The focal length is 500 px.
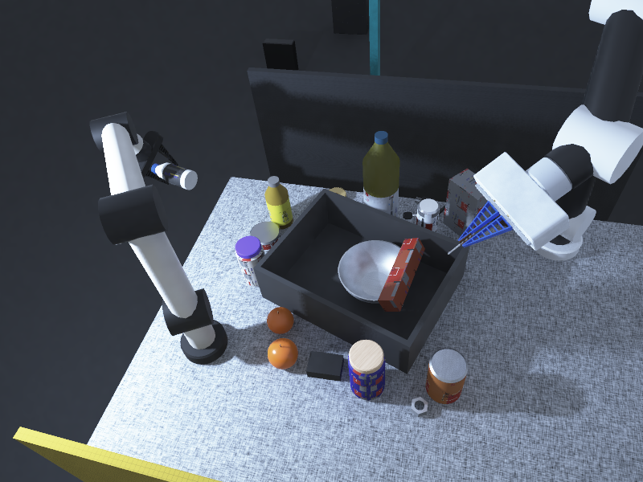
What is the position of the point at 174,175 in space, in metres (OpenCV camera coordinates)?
(-0.416, -0.185, 1.409)

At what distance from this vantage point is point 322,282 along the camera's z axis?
1.26 m

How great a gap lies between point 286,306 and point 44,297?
1.52 m

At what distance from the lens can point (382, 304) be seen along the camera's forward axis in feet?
3.59

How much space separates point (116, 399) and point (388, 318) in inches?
25.11

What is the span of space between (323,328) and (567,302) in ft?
1.87

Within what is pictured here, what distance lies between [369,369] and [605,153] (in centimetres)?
54.0

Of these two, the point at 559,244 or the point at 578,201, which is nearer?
the point at 578,201

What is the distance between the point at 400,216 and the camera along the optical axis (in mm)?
1382

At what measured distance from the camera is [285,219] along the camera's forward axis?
136.5 cm

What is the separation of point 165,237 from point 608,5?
31.32 inches

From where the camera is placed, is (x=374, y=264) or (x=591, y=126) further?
(x=374, y=264)

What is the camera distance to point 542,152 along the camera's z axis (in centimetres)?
153.3

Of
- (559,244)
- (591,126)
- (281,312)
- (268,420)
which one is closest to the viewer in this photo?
(591,126)

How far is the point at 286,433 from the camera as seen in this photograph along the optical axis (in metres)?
1.02

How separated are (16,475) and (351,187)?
1538 mm

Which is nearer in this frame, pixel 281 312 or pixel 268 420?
pixel 268 420

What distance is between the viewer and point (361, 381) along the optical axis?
3.231ft

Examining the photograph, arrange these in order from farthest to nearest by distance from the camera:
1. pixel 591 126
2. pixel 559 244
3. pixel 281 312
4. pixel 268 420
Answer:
pixel 559 244
pixel 281 312
pixel 268 420
pixel 591 126

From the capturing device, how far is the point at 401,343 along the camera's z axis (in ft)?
3.28

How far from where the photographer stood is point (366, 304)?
3.948ft

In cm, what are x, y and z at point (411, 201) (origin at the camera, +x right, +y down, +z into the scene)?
(25.4, -11.3, 141.5)

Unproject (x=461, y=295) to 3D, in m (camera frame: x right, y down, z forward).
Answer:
(0.337, 0.130, 1.201)
